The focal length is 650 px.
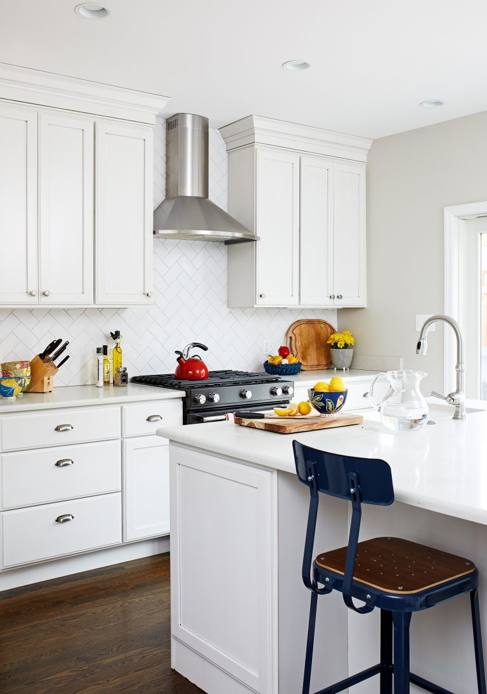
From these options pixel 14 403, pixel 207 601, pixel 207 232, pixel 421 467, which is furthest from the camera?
pixel 207 232

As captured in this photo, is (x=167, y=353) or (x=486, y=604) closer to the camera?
(x=486, y=604)

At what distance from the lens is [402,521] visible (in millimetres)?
2010

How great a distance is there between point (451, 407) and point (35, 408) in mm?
2007

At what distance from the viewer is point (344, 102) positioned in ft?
13.0

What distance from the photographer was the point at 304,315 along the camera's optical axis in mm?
5066

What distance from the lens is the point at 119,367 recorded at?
156 inches

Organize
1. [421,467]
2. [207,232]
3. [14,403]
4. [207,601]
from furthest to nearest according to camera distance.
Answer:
[207,232] → [14,403] → [207,601] → [421,467]

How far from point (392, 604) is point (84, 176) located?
2885 mm

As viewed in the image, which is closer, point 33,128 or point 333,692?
point 333,692

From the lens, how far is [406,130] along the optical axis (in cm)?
458

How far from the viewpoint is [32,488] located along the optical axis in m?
3.18

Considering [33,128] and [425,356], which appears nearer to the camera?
[33,128]

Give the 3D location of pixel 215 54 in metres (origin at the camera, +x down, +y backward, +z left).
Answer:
(-1.46, -3.22, 0.14)

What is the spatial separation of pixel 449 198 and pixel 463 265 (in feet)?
1.52

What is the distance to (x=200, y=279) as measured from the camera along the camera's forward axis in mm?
4473

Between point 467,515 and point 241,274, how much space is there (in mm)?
3219

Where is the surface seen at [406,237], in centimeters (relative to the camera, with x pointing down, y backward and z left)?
(-79, -469, -118)

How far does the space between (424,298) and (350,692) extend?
3007 mm

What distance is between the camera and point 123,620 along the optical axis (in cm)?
280

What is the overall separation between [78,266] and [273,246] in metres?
1.40

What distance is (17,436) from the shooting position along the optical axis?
3121 mm

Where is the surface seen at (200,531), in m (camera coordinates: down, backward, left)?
(0.64, -2.26, 0.15)
